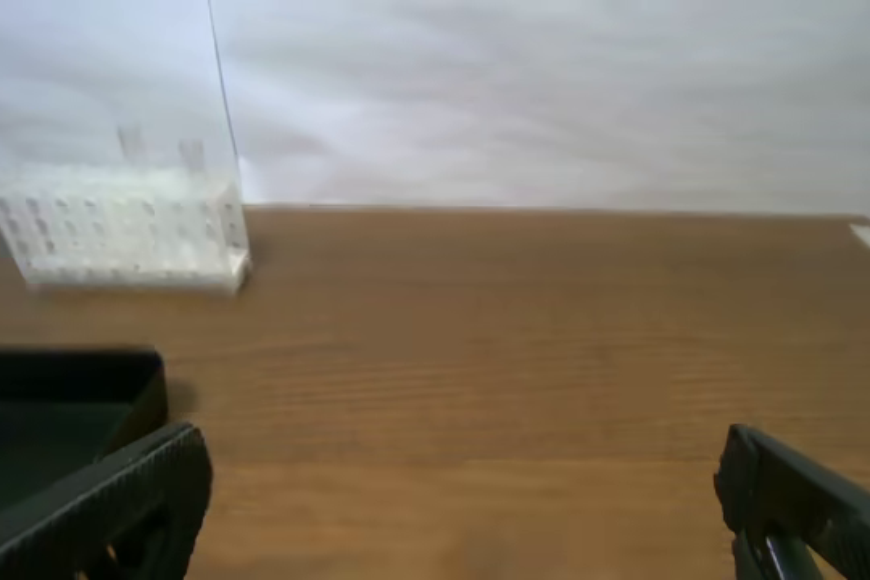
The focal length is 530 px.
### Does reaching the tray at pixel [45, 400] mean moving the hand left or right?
left

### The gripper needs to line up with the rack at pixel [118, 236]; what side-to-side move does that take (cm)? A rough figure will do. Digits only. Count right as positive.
-30

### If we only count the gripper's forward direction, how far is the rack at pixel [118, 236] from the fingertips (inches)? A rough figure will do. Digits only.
12

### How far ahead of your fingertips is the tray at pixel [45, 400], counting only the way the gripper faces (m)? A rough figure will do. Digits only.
0.15

